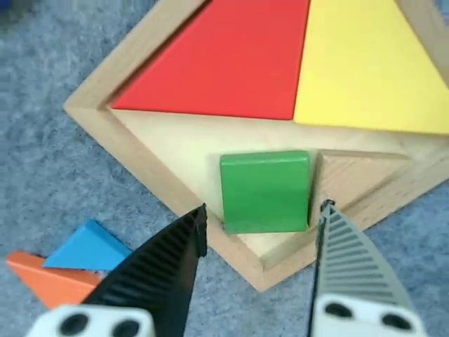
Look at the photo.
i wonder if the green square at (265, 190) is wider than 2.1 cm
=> Yes
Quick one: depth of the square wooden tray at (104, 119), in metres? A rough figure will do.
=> It's roughly 0.12 m from the lens.
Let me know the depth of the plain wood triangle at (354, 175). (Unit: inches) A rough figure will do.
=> 5 in or so.
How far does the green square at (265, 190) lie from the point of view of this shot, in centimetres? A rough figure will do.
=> About 13 cm.
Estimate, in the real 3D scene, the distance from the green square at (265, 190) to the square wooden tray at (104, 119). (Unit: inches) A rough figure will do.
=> Roughly 3 in.
